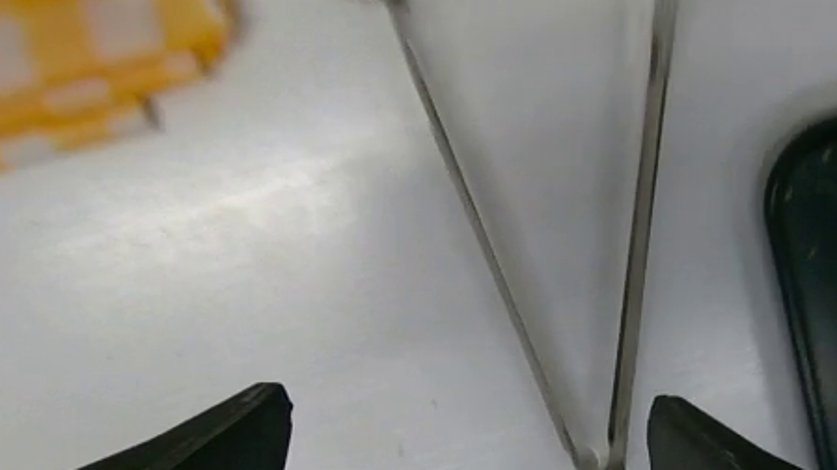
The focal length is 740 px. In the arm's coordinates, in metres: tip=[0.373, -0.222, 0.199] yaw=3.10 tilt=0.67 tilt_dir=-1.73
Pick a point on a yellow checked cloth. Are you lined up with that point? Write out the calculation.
Yellow checked cloth: at (86, 2)
Going straight down, the gripper lands at: (444, 270)
Offset right in the image ≈ -0.140 m
Offset up in the image ≈ 0.109 m
Image right, in the arm's axes = (cos(yaw), sin(yaw)) = (cos(3.10), sin(3.10)) = (-0.999, 0.042)
Image up, in the arm's axes = (-sin(yaw), cos(yaw)) = (-0.042, -0.999)
Move = offset right · image right + offset up · image up = -0.140 · (-0.999, 0.042) + 0.109 · (-0.042, -0.999) = (0.135, -0.115) m
New position = tip + move = (0.373, -0.222) + (0.135, -0.115) = (0.508, -0.337) m
Length of the move = √(0.135² + (-0.115)²) = 0.177 m
Lined up (within 0.02 m)? 0.177 ≥ 0.02, so no
